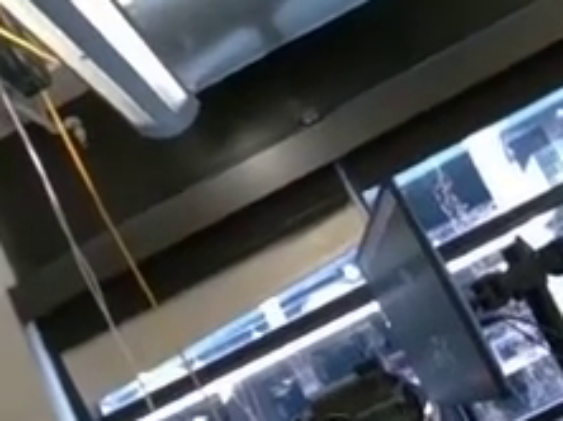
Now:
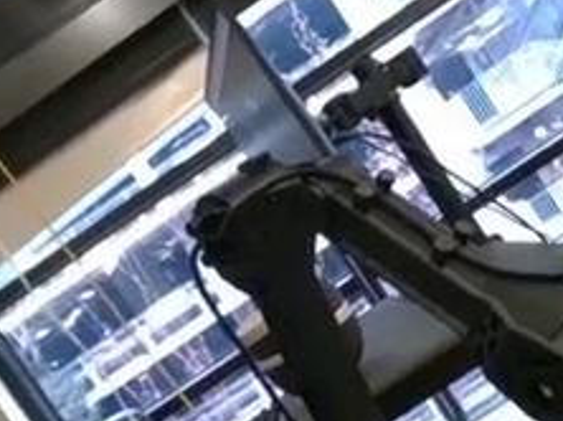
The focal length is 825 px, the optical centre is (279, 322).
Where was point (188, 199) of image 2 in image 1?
[312, 343]
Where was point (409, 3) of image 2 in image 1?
[558, 184]
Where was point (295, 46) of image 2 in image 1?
[436, 208]
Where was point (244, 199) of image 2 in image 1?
moved
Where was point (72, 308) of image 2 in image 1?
out of view
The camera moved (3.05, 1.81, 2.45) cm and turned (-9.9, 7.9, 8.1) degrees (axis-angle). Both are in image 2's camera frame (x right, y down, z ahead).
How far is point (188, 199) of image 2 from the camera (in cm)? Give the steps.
In image 1: (312, 343)
Lens distortion: small
Without the rotation = (312, 343) rotated by (9.9, -7.9, -8.1) degrees = (190, 203)
Parallax in y = 203 - 199 = 4 px, too small to triangulate
Depth by eye ~ 354.8 cm
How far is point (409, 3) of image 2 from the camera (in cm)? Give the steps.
In image 1: (558, 184)
Lens distortion: small
Without the rotation = (558, 184) rotated by (9.9, -7.9, -8.1) degrees = (414, 8)
Parallax in x = 414 - 409 = 5 px, too small to triangulate
Depth by eye ~ 349.9 cm
